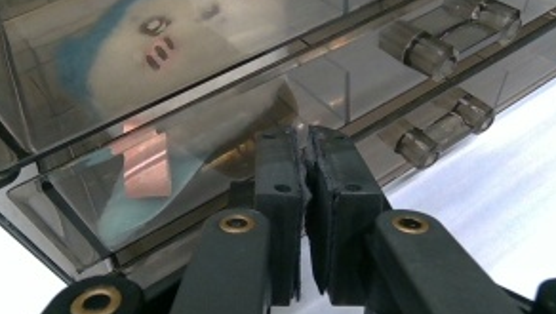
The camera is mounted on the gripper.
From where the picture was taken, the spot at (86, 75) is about 0.07 m away.
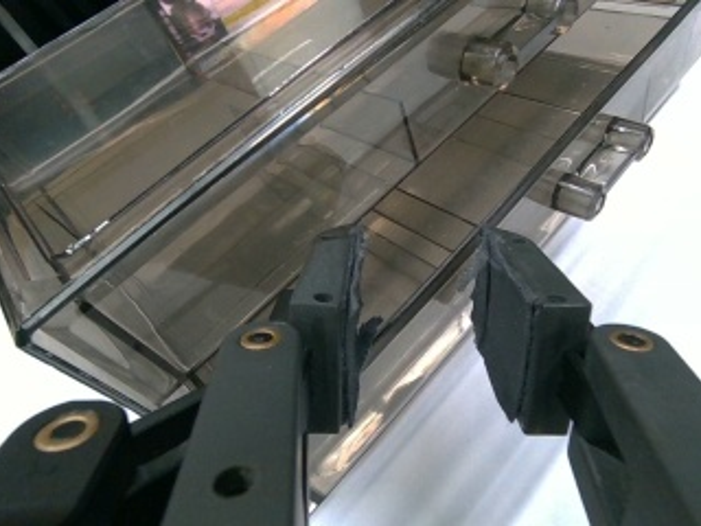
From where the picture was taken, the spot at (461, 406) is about 0.15 m away.
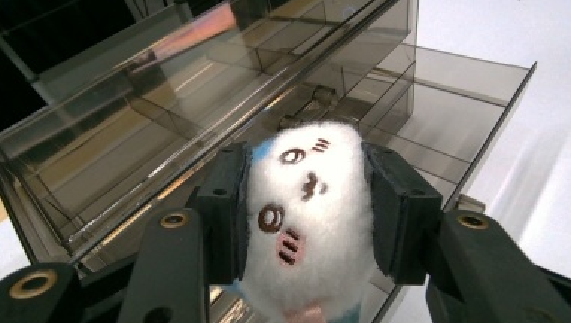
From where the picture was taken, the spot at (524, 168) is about 0.21 m away.
